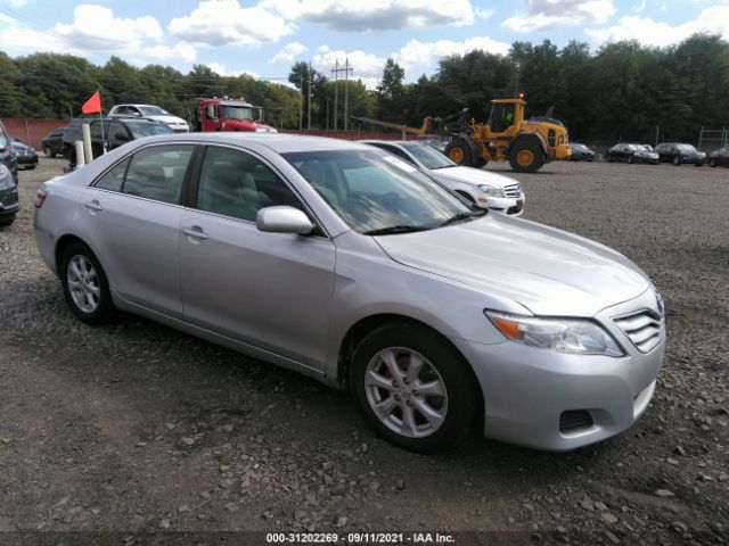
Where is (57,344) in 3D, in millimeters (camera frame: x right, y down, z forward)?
(-2313, 536, 4285)

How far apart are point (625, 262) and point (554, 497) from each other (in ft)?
5.07

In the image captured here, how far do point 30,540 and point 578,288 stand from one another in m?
2.63

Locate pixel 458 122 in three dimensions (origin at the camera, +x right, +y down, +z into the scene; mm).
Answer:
(4172, -6700, 25250)

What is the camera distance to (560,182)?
65.2 feet

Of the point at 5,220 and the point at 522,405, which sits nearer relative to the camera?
the point at 522,405

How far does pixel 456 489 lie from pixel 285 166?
201cm

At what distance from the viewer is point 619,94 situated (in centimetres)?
6419

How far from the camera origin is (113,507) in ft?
8.28

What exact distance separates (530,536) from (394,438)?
808mm

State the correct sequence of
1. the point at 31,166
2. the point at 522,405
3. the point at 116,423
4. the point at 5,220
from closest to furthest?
the point at 522,405 < the point at 116,423 < the point at 5,220 < the point at 31,166

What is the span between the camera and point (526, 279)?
2742 millimetres

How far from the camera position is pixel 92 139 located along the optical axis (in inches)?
711

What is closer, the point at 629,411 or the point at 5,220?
the point at 629,411

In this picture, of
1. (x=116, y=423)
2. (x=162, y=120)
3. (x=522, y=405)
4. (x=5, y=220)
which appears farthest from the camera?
(x=162, y=120)

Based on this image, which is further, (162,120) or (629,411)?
(162,120)

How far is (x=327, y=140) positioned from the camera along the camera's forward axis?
13.4 feet

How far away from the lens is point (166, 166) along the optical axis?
13.1ft

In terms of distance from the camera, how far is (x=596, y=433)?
2.61 meters

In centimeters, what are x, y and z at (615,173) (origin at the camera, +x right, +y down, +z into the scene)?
(1156, -459, 2619)

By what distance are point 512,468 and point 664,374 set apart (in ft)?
5.61

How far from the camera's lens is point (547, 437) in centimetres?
255

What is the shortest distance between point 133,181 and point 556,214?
9.30 m
